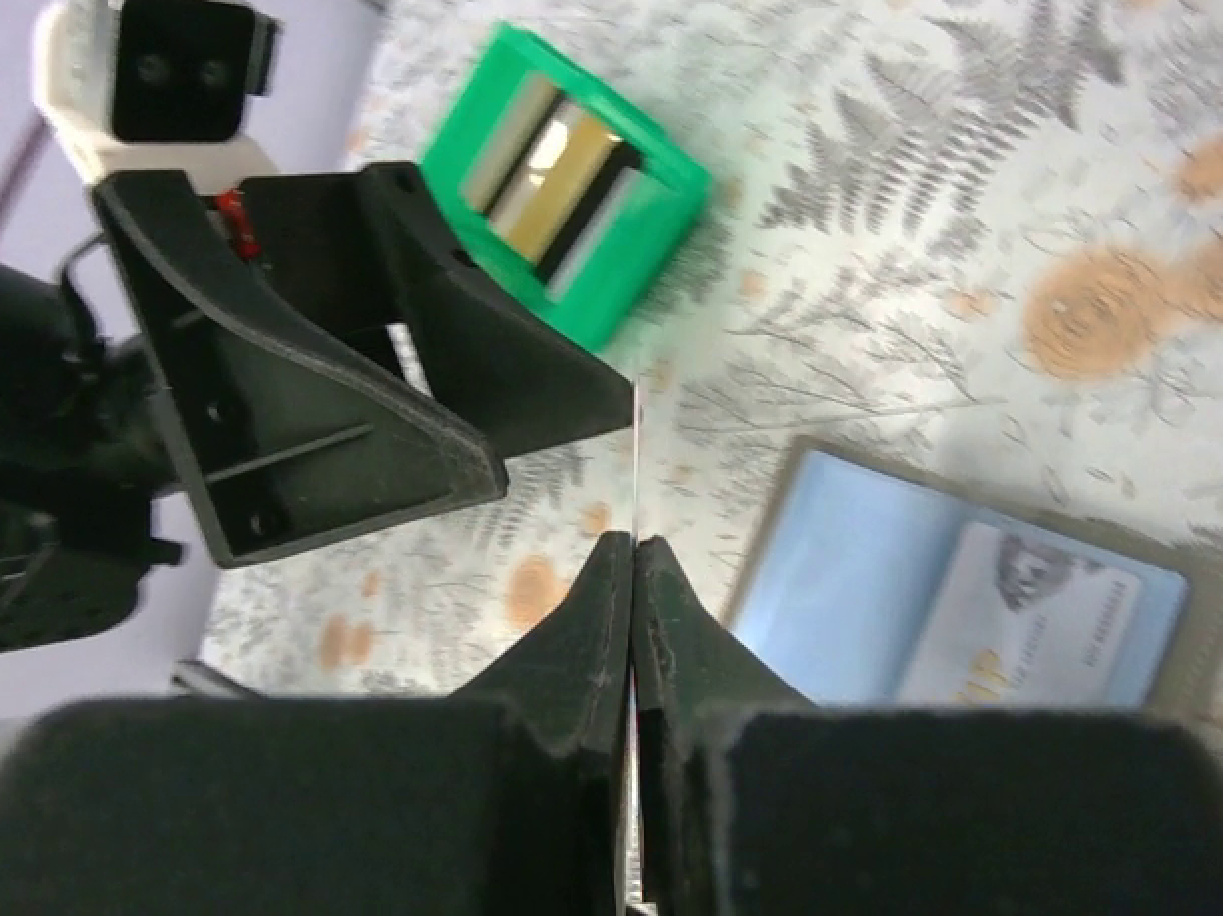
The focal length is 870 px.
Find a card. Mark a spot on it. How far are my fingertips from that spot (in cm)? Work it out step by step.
Where the fingertips would meet: pixel (636, 553), depth ≈ 14.9 cm
Card: pixel (1016, 647), depth ≈ 25.5 cm
Ahead = object depth − fingertip depth = 25.5 − 14.9 = 10.6 cm
Right of the fingertips ≈ 11.2 cm
Down from the fingertips ≈ 4.1 cm
Distance = √(ahead² + right² + down²) = √(10.6² + 11.2² + 4.1²) = 16.0 cm
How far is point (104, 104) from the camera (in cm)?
22.7
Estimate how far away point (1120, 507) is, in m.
0.26
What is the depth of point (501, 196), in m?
0.51
